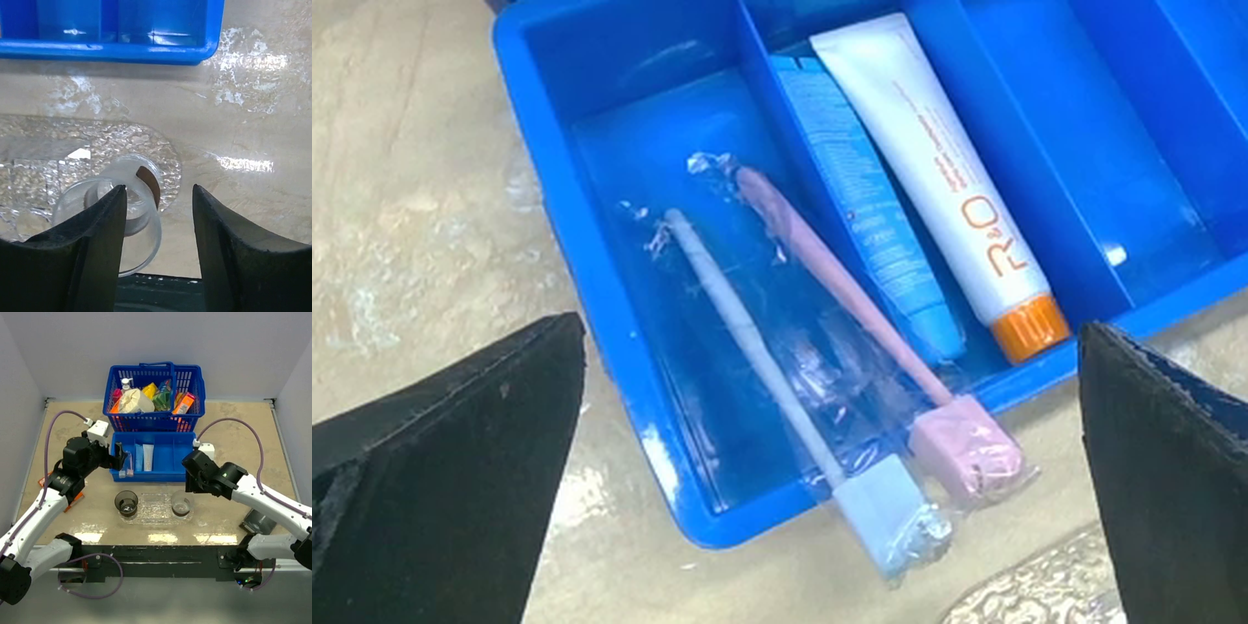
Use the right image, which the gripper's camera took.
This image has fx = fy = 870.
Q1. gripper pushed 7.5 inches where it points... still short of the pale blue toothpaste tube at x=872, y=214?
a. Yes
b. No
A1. b

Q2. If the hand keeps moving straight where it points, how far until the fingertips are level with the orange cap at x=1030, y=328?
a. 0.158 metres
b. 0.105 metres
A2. b

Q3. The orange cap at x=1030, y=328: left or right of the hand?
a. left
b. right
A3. b

